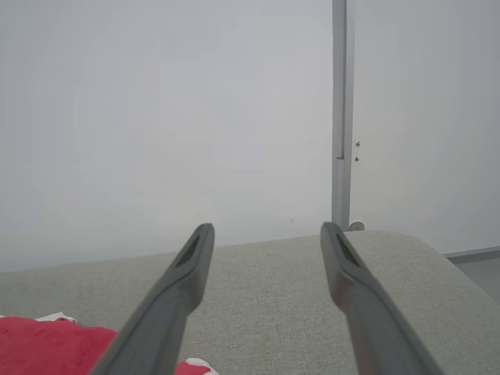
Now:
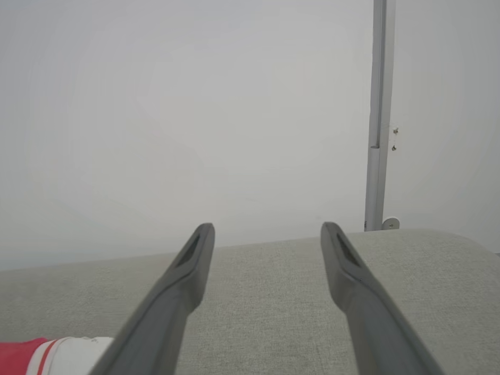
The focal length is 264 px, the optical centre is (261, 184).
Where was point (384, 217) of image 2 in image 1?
[351, 221]
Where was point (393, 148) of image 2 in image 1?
[356, 159]
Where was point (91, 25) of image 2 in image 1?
[82, 46]
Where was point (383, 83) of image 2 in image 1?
[345, 103]
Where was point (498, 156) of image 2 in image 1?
[448, 166]
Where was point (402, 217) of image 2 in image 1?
[366, 220]
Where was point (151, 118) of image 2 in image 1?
[137, 131]
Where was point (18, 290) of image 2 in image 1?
[9, 290]
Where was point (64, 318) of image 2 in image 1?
[56, 312]
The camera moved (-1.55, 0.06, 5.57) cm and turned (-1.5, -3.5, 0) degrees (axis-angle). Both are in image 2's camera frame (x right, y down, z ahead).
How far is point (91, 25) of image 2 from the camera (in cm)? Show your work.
Same point in image 1: (82, 46)
Lens distortion: too large to triangulate
Estimated depth ≈ 43.3 cm
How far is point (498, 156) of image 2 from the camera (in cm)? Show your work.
Same point in image 1: (448, 166)
Lens distortion: too large to triangulate
Estimated depth ≈ 58.5 cm
